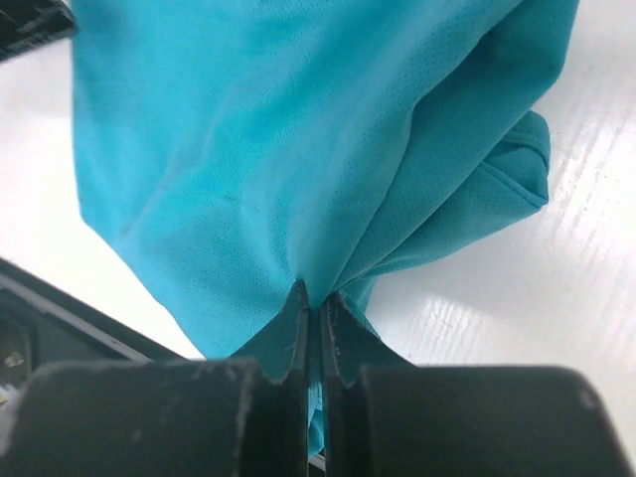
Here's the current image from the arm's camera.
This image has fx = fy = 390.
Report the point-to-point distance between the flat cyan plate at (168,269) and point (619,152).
not visible

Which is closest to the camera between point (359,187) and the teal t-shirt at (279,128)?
point (359,187)

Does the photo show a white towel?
nope

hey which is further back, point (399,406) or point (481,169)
point (481,169)

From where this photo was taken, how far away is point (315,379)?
4 inches

